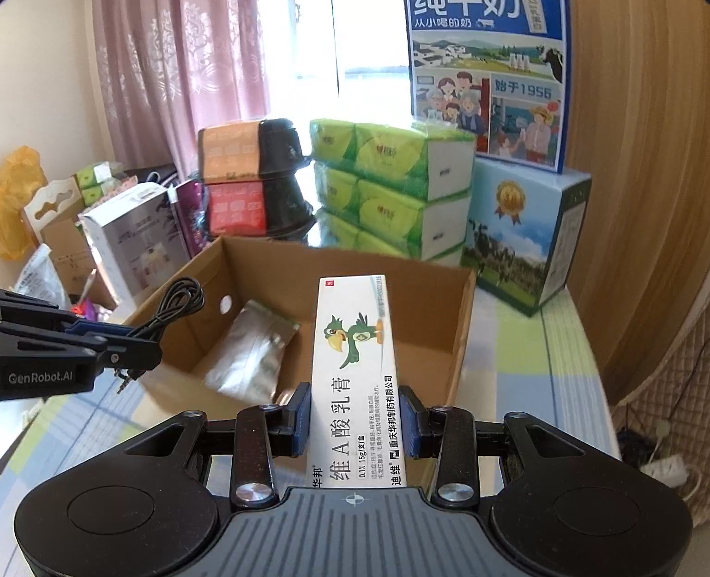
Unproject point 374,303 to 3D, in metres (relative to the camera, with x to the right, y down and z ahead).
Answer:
(0.009, 0.007, 0.161)

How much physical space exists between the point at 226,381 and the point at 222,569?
336mm

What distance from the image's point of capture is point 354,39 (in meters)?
1.231

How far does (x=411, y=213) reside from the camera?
0.407 metres

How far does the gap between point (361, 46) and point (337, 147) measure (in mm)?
1166

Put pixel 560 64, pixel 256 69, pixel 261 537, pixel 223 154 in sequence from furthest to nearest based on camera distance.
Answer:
pixel 256 69, pixel 223 154, pixel 560 64, pixel 261 537

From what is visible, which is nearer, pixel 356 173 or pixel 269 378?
pixel 269 378

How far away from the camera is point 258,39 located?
3.485ft

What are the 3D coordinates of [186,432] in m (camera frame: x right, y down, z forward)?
(-0.043, 0.036, 0.075)

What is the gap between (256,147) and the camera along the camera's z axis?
17.93 inches

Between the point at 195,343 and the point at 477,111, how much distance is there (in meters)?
0.486

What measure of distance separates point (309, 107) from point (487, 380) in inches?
55.61

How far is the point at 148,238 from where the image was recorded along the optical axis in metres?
0.488

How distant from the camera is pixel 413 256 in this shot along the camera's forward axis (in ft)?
1.427

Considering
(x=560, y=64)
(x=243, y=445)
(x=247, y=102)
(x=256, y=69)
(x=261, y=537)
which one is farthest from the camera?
(x=247, y=102)

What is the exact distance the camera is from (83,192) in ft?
3.576

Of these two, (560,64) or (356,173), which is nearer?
(560,64)

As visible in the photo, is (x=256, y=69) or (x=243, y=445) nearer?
(x=243, y=445)

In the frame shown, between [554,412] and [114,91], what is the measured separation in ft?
6.949

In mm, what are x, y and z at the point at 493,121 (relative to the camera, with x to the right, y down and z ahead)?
(183, -226, 396)

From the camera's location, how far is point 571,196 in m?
0.367

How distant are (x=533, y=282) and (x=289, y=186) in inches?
15.07

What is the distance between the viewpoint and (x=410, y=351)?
42.4 centimetres
